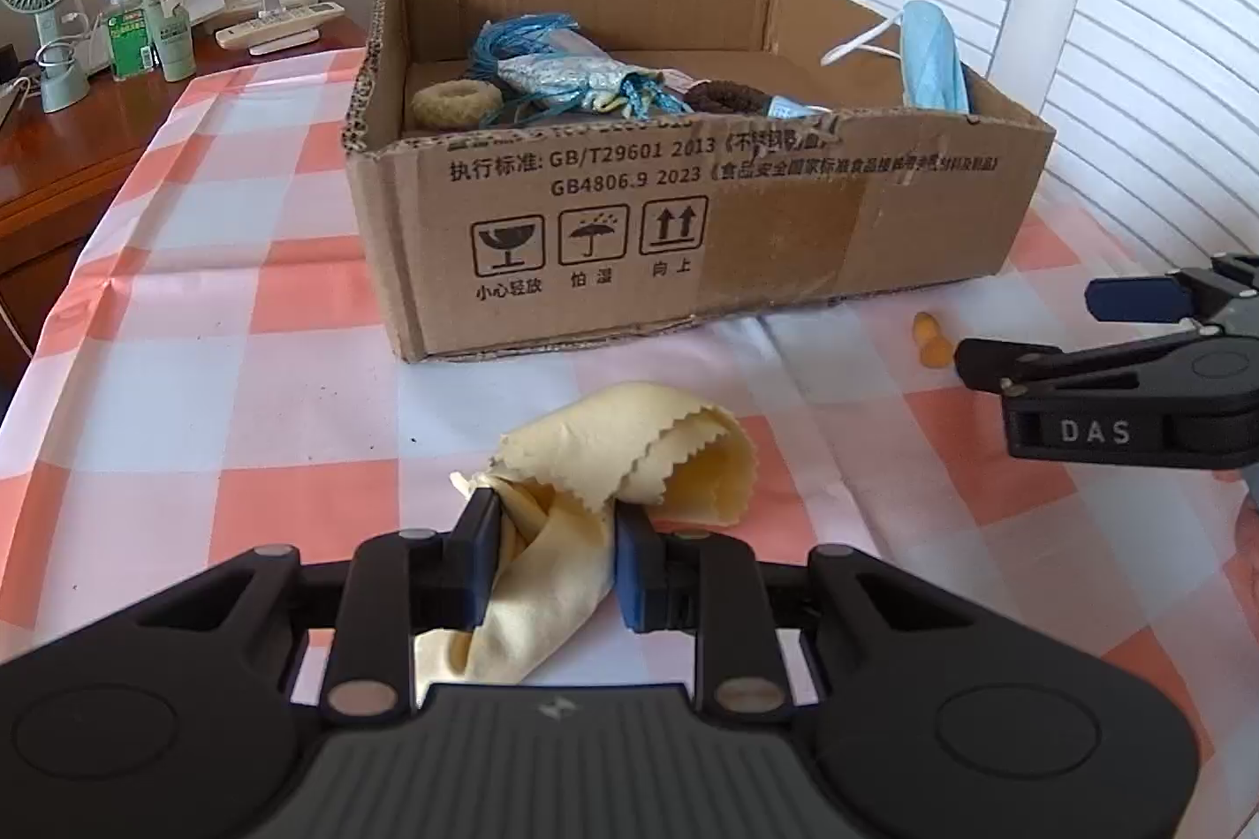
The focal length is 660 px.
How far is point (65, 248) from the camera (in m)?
0.435
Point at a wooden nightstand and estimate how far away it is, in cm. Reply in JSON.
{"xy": [35, 195], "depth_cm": 39.7}
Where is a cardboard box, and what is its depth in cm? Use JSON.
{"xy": [586, 227], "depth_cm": 18.2}
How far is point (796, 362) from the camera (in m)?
0.214
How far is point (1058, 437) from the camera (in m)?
0.134
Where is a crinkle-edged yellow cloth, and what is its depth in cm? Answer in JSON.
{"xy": [640, 442], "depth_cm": 12.9}
